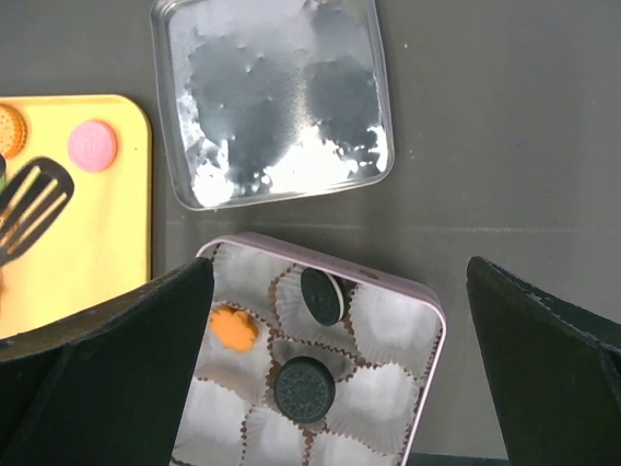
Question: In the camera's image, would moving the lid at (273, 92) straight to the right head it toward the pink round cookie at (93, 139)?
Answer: No.

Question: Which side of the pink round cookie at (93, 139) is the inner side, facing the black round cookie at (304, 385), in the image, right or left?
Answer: Right.

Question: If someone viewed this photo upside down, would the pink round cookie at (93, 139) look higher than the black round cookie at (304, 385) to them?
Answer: No.

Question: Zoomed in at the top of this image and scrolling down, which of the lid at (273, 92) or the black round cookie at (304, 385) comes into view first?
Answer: The lid.

